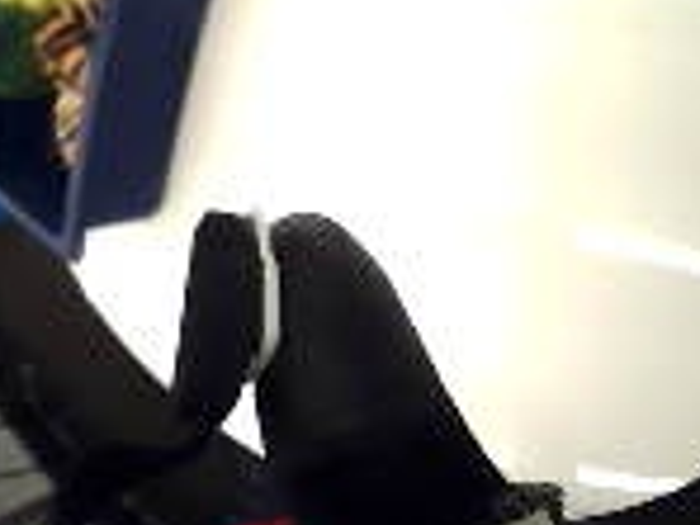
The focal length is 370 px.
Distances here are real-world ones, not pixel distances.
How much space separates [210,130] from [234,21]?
0.09 m

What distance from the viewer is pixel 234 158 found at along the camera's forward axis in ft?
0.81

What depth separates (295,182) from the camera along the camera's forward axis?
0.787 feet

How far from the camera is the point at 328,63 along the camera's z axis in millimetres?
216

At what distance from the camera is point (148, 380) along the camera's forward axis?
1287 millimetres

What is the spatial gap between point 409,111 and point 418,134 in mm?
15

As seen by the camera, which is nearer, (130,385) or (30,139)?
(30,139)

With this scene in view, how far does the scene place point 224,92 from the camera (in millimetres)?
236

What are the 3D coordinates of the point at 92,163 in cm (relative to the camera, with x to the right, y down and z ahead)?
(-14.5, -5.5, 17.0)

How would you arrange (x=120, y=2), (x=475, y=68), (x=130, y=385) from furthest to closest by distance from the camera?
(x=130, y=385) → (x=475, y=68) → (x=120, y=2)

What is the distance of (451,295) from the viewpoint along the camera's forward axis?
23.2 cm

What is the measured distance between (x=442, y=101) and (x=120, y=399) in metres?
1.70

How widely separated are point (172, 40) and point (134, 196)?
121mm

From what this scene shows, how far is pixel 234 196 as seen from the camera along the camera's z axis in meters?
0.25

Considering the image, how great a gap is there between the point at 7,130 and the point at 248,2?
0.29 m

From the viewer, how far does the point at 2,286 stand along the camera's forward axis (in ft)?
5.25

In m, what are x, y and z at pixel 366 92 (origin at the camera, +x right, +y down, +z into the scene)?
(0.015, -0.101, 0.216)

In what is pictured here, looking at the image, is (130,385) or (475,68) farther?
(130,385)

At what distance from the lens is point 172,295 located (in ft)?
0.94

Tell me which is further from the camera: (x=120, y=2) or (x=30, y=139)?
(x=30, y=139)

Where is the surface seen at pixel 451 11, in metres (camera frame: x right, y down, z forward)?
(0.071, -0.139, 0.193)

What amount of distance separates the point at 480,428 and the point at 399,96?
212 millimetres

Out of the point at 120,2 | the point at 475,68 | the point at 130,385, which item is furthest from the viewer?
the point at 130,385
